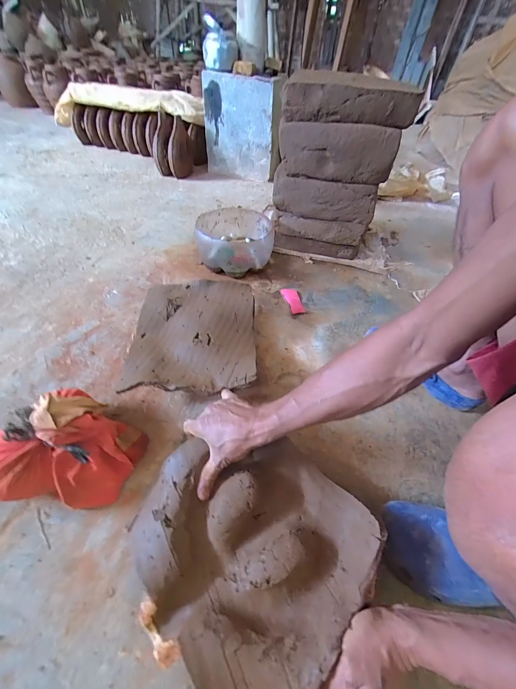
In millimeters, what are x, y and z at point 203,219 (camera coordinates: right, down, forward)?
(-170, -391, 859)

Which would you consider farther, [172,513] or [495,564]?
[172,513]

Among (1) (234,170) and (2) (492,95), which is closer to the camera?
(1) (234,170)

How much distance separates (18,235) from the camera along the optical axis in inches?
35.83

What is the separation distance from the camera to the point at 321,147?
2.286 ft

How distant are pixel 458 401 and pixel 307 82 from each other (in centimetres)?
75.8

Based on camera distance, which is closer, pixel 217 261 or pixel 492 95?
pixel 217 261

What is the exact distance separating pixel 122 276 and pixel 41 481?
56.9 centimetres

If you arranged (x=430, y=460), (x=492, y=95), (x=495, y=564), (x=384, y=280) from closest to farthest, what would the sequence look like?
(x=495, y=564) → (x=430, y=460) → (x=384, y=280) → (x=492, y=95)

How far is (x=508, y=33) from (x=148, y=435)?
275.6 cm

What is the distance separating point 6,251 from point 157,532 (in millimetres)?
964

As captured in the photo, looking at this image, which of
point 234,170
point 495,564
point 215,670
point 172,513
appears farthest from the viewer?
point 234,170

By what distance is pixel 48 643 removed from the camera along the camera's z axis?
326mm

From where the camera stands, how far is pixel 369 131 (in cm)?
65.2

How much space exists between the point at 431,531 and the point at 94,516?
48.6cm

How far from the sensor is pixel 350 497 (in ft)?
1.306

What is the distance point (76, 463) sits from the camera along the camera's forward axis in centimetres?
40.7

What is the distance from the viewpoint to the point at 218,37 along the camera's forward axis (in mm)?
1123

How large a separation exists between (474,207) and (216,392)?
1.584ft

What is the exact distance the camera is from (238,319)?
64.0cm

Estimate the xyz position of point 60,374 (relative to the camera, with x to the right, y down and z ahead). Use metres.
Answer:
(-0.413, 0.063, 0.573)

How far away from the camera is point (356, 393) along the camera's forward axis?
0.335m

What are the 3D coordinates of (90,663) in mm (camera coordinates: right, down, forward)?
(-194, 369, 318)
